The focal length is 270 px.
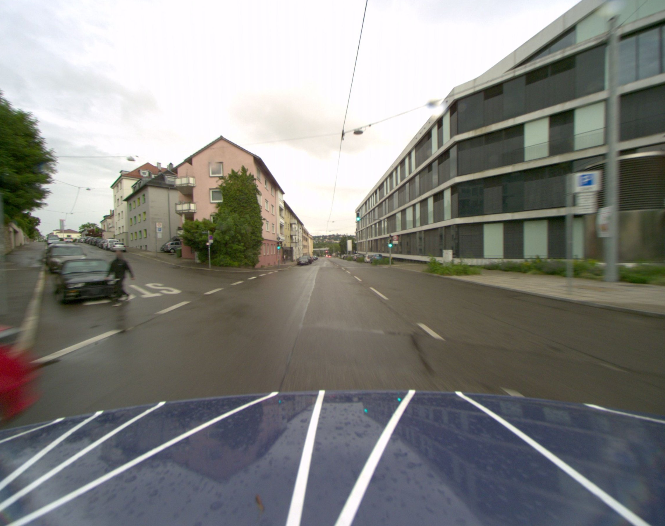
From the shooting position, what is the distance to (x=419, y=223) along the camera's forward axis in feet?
111

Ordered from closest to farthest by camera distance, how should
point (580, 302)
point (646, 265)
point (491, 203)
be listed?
point (580, 302) → point (646, 265) → point (491, 203)

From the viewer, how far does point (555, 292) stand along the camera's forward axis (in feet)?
31.9

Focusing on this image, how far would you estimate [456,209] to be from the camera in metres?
24.4

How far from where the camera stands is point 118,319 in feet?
23.0

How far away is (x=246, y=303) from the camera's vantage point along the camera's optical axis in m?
8.74

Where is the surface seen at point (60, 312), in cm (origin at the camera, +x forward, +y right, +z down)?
(770, -820, 148)

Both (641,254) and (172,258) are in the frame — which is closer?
(641,254)

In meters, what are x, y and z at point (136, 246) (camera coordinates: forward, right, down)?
(46.91, -35.93, -3.06)

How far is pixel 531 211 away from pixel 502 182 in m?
3.19

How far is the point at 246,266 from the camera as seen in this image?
26.7 metres

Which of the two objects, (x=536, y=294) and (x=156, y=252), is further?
(x=156, y=252)

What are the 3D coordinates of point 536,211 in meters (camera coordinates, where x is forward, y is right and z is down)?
(19.78, 14.63, -3.73)

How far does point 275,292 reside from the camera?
11.2 meters

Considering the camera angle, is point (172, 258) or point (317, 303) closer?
point (317, 303)

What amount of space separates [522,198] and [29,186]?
40661 mm

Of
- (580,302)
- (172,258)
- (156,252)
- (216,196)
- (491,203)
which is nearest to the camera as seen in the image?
(580,302)

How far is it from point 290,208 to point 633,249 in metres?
51.3

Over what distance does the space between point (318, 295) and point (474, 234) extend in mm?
18385

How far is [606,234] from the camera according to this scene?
10.9 meters

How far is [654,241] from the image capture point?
12.0 m

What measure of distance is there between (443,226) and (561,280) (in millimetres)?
14463

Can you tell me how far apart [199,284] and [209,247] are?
567 inches
